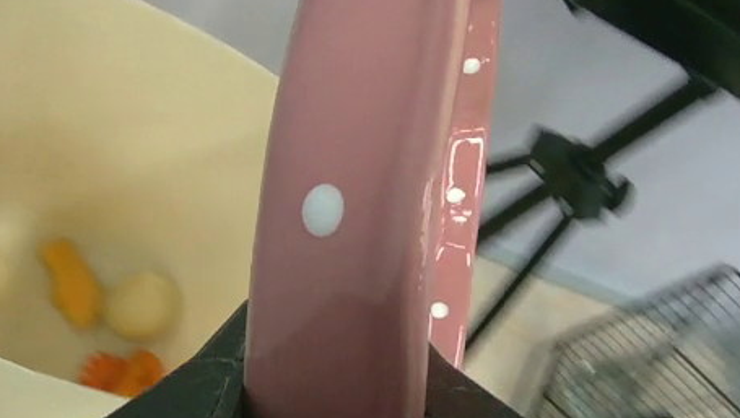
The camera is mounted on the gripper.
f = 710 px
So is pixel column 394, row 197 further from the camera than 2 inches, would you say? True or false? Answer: true
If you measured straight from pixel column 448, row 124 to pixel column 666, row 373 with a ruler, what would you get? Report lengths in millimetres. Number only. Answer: 630
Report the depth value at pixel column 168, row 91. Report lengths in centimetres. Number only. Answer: 42.5
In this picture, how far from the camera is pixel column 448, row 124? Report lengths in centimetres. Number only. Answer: 8.3
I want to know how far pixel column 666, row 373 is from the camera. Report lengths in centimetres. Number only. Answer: 63.8
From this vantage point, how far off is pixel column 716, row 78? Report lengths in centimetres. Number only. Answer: 30.8
